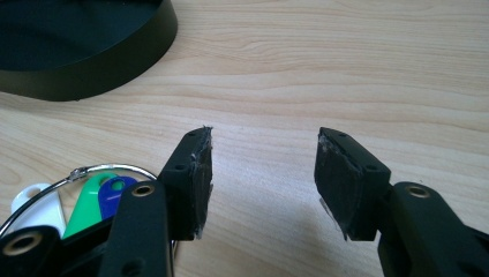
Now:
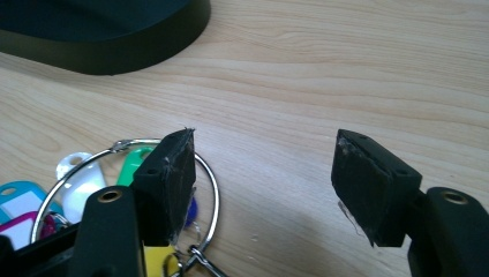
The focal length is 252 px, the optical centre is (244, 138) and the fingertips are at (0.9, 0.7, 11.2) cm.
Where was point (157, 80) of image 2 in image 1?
[121, 101]
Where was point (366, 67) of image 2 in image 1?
[332, 71]
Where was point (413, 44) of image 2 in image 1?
[380, 44]
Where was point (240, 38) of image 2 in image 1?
[206, 52]
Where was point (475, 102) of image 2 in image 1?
[444, 99]
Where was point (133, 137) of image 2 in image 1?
[94, 164]
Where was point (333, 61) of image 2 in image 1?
[299, 68]
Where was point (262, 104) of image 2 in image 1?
[225, 118]
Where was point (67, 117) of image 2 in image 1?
[29, 147]
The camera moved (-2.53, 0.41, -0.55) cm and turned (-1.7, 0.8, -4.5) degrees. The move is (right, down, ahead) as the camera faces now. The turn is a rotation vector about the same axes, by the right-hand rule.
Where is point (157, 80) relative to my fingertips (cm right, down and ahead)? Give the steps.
Same point in image 1: (121, 101)
Lens distortion: small
With the camera's turn undone = (121, 101) rotated by (1.7, -0.8, 4.5) degrees = (120, 83)
Disparity in x = 120 − 157 = -37 px
Pixels from centre = 120 − 244 = -124 px
Depth = (focal length × move right − pixels from centre × move ahead) / disparity = (252 × (-2.53) − (-124) × (-0.55)) / (-37) = (-637.56 − 68.2) / (-37) = -705.76 / (-37) = 19.1 cm
Right of the camera = (x − centre x) × depth / focal length = (157 − 244) × 19.1 / 252 = -6.6 cm
Down from the camera = (y − centre y) × depth / focal length = (80 − 138) × 19.1 / 252 = -4.4 cm
From the fingertips = (right, down, depth) − fingertips = (-6.6, -4.4, 19.1) − (0.9, 0.7, 11.2) = (-7.5, -5.1, 7.9) cm
Would the fingertips close on that exact spot? no
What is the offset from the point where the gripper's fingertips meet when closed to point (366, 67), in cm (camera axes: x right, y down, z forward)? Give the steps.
Same point in image 1: (332, 71)
Lens distortion: small
With the camera's turn undone = (332, 71) rotated by (1.7, -0.8, 4.5) degrees = (334, 70)
Disparity in x = 334 − 366 = -32 px
Pixels from centre = 334 − 244 = 90 px
Depth = (focal length × move right − pixels from centre × move ahead) / disparity = (252 × (-2.53) − 90 × (-0.55)) / (-32) = (-637.56 − (-49.5)) / (-32) = -588.06 / (-32) = 18.4 cm
Right of the camera = (x − centre x) × depth / focal length = (366 − 244) × 18.4 / 252 = 8.9 cm
Down from the camera = (y − centre y) × depth / focal length = (67 − 138) × 18.4 / 252 = -5.2 cm
From the fingertips = (right, down, depth) − fingertips = (8.9, -5.2, 18.4) − (0.9, 0.7, 11.2) = (8.0, -5.9, 7.2) cm
Would the fingertips close on that exact spot? no
